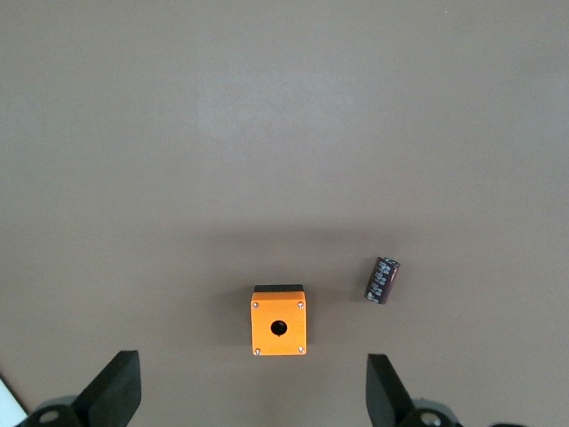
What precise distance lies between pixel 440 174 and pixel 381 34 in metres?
0.203

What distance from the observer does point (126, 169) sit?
538mm

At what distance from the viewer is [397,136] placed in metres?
0.530

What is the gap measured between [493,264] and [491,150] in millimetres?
164

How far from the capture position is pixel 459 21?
0.508 meters

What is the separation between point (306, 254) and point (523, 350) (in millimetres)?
364

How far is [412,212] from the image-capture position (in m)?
0.546

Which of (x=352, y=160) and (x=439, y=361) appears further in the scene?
(x=439, y=361)

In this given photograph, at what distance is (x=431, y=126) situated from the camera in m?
0.528

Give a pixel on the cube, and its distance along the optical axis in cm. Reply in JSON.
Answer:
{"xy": [278, 326], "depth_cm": 51.8}

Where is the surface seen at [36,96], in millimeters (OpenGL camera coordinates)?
(-336, 159, -522)

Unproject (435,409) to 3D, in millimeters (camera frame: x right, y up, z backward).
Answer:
(43, -56, -109)

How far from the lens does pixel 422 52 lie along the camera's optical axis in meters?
0.514

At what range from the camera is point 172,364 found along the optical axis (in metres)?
0.582

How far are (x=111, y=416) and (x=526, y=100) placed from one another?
0.595 meters

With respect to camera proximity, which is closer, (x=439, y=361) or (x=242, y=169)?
(x=242, y=169)

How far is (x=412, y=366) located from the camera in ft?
1.910
